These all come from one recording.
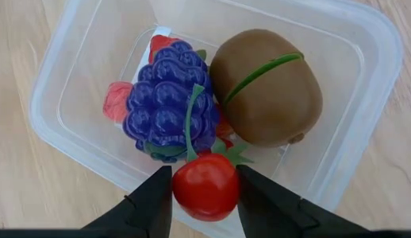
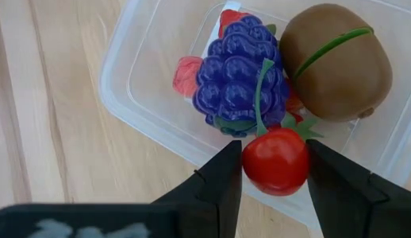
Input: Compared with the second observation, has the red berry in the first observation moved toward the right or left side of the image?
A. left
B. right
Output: A. left
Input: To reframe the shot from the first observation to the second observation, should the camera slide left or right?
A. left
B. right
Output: A. left
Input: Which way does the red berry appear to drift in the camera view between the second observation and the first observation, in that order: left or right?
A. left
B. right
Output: A. left
